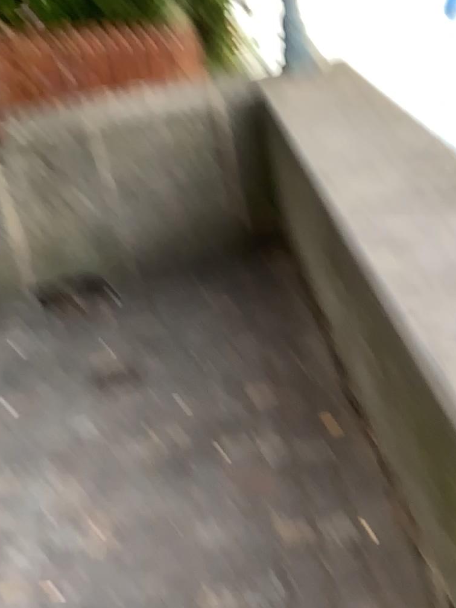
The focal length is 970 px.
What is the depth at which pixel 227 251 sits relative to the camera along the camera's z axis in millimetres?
4588

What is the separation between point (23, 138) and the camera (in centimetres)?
438

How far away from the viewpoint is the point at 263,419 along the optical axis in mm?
3074

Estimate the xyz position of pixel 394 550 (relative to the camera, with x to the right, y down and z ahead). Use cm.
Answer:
(40, 60, 232)

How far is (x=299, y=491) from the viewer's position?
2.65 metres

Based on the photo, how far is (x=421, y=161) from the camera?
9.16ft

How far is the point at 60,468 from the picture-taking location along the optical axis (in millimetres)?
3058

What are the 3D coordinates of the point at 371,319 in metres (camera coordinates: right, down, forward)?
(0.31, 0.03, 2.07)

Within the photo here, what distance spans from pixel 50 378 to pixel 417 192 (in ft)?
5.91

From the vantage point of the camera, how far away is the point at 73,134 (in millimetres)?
4369

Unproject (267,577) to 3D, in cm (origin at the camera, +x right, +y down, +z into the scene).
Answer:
(10, 66, 233)

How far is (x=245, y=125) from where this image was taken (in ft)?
14.3

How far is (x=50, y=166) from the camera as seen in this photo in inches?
173

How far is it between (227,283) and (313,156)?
1.34m
